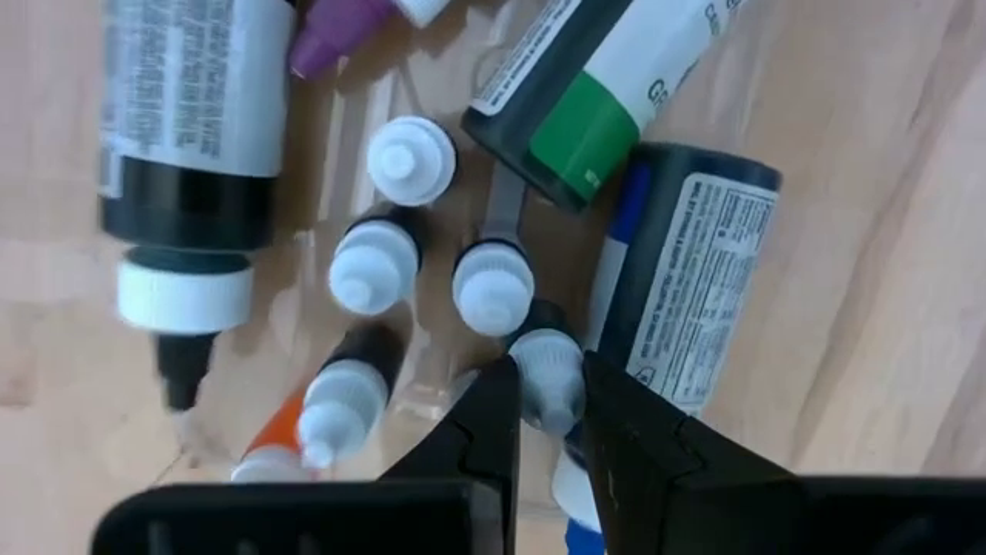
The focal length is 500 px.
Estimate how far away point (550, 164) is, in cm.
10.3
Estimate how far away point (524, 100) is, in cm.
10.0
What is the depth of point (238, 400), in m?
0.147
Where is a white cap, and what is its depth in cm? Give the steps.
Pixel: (412, 148)
Endpoints: (380, 129), (442, 192)
Span in the image = √((442 − 380)² + (192 − 129)²) = 88 px
Actual span ≈ 1.7 cm
Distance = focal length × actual span ÷ span in the image = 500 × 1.7 ÷ 88 = 9.7 cm
